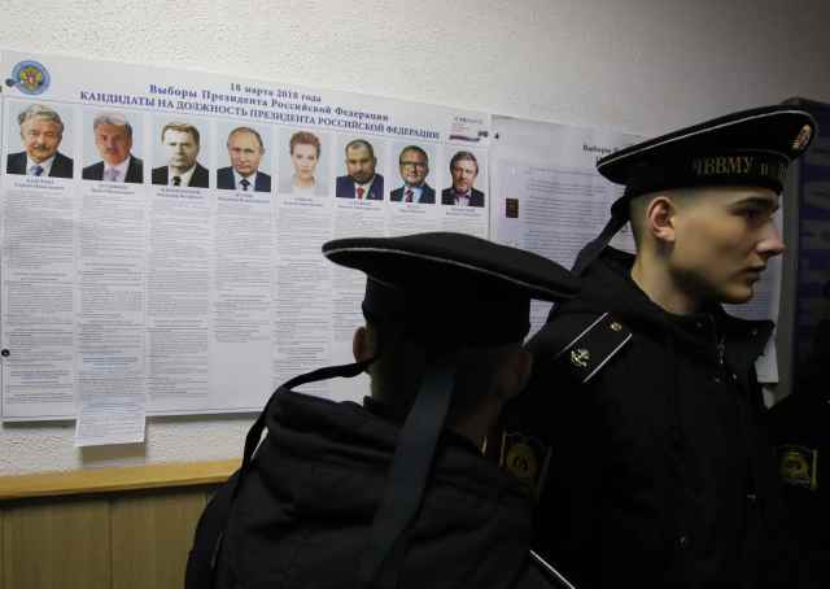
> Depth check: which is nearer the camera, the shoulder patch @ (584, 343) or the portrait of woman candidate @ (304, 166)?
shoulder patch
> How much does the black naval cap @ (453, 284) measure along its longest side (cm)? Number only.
24.6
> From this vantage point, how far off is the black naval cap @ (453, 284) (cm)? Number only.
62.1
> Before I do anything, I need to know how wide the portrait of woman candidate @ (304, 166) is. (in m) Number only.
0.104
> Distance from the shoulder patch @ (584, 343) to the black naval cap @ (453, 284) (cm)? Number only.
31.3
